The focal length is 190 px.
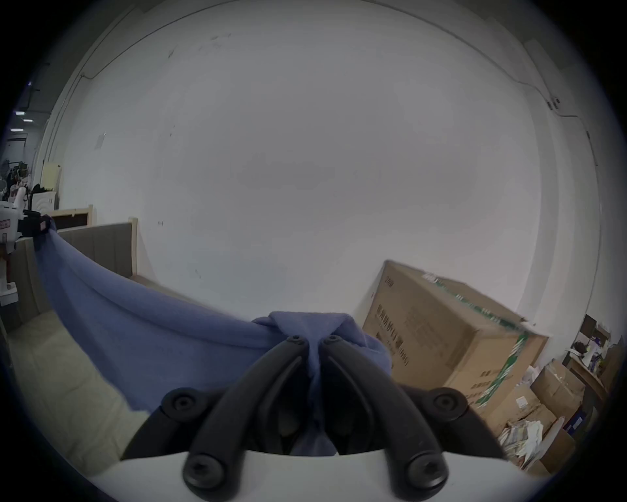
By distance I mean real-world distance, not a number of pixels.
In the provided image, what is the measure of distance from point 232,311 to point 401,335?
0.835 metres

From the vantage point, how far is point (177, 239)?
0.886 metres

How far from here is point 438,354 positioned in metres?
0.336

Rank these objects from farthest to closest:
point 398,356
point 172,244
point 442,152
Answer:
point 172,244
point 442,152
point 398,356

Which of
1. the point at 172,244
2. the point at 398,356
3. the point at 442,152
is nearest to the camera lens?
the point at 398,356

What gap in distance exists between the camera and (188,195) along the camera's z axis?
0.840 meters

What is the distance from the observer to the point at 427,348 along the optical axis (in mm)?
385

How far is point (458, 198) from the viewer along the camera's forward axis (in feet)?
2.404

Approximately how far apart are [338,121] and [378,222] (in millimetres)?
514

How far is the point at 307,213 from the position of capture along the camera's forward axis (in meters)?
0.813

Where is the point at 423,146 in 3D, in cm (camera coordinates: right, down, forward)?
(53.7, -50.9, 70.9)

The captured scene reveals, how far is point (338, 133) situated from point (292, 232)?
1.678ft

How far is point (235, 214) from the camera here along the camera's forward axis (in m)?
0.838

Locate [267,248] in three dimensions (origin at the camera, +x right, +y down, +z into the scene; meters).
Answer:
(-0.213, -0.014, 0.853)

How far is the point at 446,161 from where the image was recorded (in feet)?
2.317

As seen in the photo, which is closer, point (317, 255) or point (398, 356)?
point (398, 356)

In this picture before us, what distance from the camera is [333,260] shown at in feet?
2.755

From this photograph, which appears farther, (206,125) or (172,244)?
(172,244)

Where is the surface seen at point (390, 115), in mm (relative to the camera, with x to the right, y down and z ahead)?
(375, -660, 698)

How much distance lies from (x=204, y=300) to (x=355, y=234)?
0.898 m

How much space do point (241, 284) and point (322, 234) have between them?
47.8 centimetres

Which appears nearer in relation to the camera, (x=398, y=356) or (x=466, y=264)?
(x=398, y=356)

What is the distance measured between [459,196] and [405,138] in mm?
402
